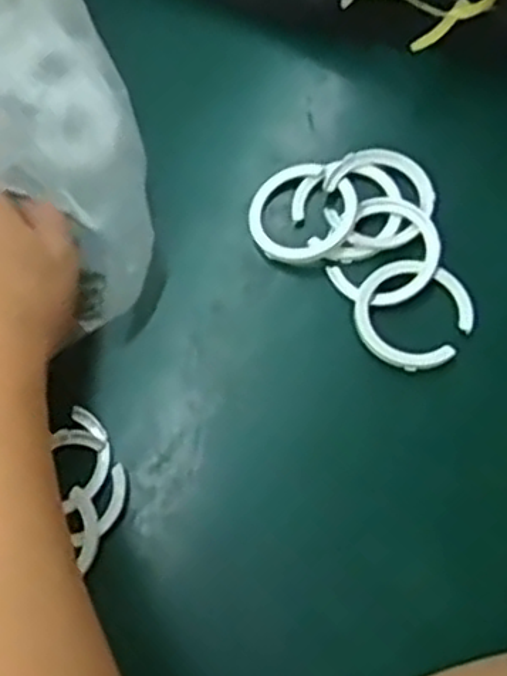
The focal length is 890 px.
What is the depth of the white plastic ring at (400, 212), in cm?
41.1
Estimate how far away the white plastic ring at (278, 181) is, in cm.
42.1
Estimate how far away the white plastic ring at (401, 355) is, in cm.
40.0
